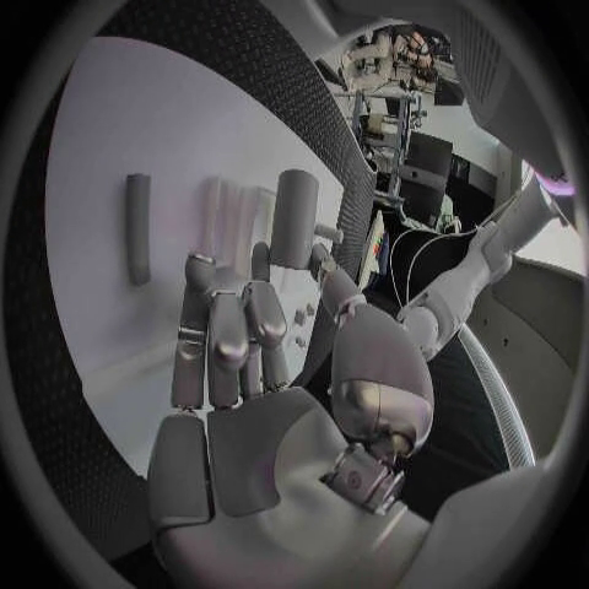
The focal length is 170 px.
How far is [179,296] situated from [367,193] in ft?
1.874

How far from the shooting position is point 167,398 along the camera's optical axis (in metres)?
0.128

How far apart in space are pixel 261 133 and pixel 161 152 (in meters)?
0.092

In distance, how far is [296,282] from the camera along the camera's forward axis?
26.1 centimetres

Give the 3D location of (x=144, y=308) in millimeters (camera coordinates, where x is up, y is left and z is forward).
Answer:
(-9, 109, 94)

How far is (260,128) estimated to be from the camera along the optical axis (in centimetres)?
12.2

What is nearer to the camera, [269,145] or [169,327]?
[169,327]

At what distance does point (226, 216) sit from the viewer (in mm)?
122

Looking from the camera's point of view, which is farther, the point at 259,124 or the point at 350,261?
the point at 350,261

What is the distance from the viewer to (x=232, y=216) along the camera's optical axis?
12.5 centimetres

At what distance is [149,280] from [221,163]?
88mm

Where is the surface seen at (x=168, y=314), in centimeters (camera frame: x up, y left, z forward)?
(-1.4, 10.0, 11.3)

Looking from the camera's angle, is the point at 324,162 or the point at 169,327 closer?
the point at 169,327

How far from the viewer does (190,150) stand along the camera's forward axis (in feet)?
0.284

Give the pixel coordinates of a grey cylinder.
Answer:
[295,217]

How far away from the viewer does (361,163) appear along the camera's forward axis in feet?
1.190

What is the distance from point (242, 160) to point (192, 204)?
5.4 centimetres

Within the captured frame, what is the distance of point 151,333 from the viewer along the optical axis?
10.3cm
